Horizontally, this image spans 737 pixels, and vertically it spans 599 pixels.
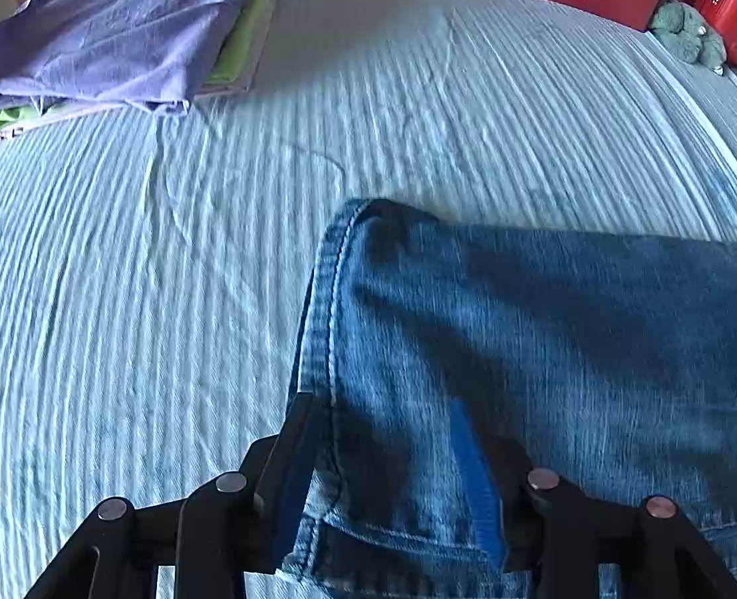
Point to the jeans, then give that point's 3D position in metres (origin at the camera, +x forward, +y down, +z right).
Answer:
(620, 365), at (0.155, 0.029, 0.110)

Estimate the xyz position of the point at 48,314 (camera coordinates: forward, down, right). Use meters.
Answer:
(0.169, 0.008, -0.168)

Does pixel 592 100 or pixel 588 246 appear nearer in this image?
pixel 588 246

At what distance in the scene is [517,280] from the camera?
0.570 ft

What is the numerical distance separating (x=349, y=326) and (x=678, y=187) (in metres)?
0.255

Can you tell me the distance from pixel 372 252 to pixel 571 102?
0.212m

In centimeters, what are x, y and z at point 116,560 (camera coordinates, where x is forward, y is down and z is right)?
(5.4, 4.8, -4.7)

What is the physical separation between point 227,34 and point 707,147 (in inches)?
15.91

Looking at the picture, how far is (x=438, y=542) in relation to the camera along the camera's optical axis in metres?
0.128

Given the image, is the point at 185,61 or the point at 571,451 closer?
the point at 571,451

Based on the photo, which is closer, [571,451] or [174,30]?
[571,451]

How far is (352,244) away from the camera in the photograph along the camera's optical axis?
0.581 feet

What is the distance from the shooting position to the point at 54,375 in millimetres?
156

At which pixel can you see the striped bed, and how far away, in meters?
(122, 314), 0.171 meters

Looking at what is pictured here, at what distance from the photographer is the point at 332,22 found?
11.40 inches

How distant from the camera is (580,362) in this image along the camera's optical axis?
6.08 inches

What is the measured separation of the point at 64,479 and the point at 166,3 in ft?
0.985

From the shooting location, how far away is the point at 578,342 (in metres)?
0.159

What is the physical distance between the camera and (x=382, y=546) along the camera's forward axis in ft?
0.421
